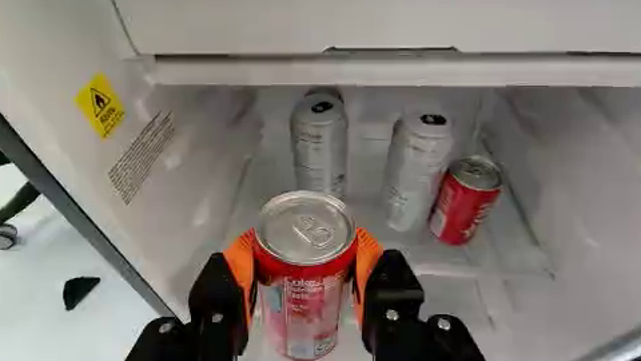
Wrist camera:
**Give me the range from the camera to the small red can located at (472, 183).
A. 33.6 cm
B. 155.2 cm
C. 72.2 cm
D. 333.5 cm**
A.

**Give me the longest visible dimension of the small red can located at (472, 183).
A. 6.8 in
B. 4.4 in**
B.

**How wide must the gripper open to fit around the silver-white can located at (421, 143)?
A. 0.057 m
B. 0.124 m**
A.

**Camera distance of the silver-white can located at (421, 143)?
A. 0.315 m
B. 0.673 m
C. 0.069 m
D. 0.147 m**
A.

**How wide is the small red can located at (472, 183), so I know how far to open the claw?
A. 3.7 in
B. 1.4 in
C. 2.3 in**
C.

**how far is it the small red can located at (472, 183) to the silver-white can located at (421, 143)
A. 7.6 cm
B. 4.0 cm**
A.

